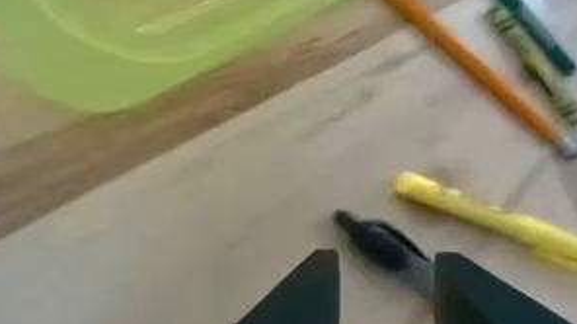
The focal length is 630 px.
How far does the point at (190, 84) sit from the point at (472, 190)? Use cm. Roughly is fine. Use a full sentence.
The real-world distance between the point at (472, 190) and the point at (190, 84) is approximately 13 centimetres.
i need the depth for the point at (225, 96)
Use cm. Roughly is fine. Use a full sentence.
In this image, the depth of the point at (225, 96) is roughly 20 centimetres.
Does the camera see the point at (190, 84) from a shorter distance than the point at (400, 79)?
Yes
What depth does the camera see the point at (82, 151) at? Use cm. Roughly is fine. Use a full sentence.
Seen from the camera, the point at (82, 151) lies at a depth of 17 centimetres.
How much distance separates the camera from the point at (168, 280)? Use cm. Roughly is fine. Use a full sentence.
Looking through the camera, the point at (168, 280) is about 17 centimetres away.
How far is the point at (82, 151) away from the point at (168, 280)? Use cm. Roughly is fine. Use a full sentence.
The vector from the point at (82, 151) to the point at (168, 280) has a length of 4 centimetres.
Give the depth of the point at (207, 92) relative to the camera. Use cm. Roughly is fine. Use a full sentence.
The distance from the camera to the point at (207, 92) is 20 centimetres.
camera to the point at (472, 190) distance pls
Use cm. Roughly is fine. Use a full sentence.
The depth at the point at (472, 190) is 27 centimetres.
